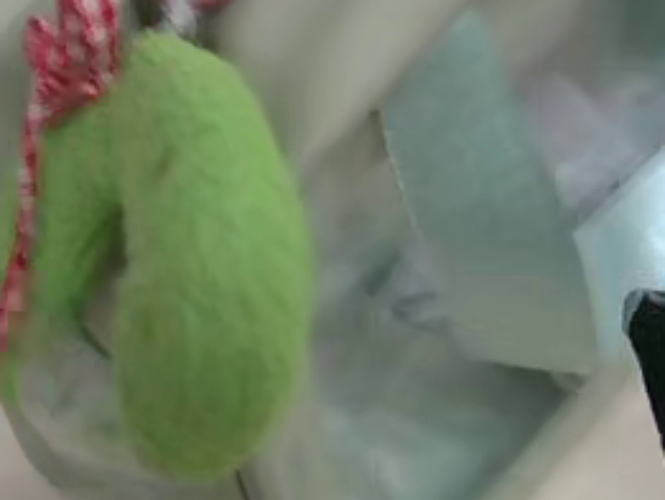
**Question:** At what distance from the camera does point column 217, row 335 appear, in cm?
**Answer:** 10.7

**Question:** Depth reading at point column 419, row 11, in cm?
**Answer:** 14.3

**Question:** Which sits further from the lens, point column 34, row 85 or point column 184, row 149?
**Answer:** point column 34, row 85

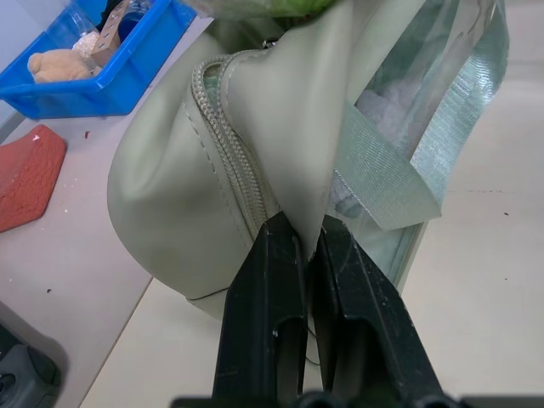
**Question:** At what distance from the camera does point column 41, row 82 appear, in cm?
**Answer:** 41.7

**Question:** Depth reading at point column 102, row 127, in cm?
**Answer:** 44.0

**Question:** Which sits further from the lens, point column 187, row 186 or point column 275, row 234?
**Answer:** point column 187, row 186

